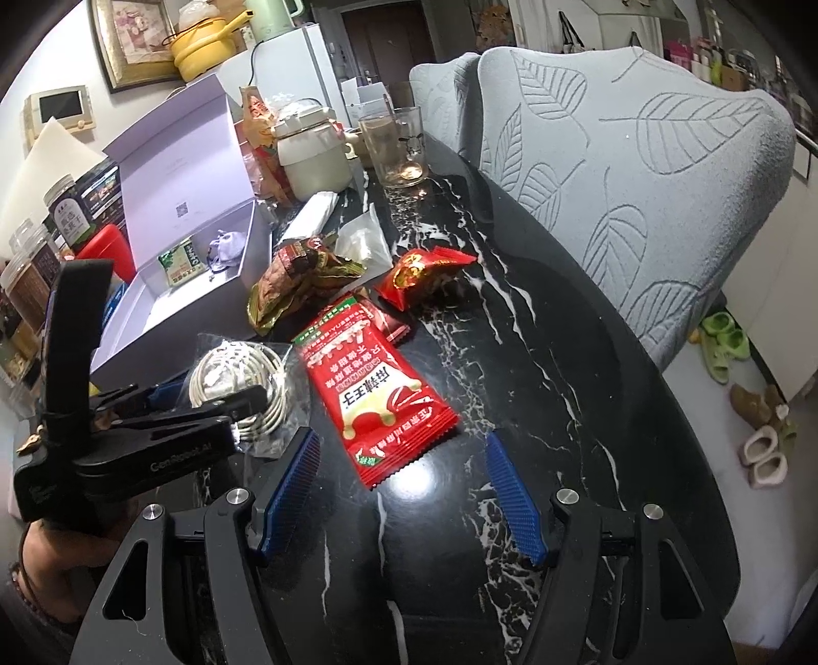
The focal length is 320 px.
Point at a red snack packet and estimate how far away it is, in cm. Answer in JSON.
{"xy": [387, 416], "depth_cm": 16.8}
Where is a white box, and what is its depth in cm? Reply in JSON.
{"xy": [185, 183], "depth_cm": 33.2}
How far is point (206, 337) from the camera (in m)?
0.232
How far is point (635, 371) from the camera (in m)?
0.159
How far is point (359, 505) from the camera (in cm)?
14.7
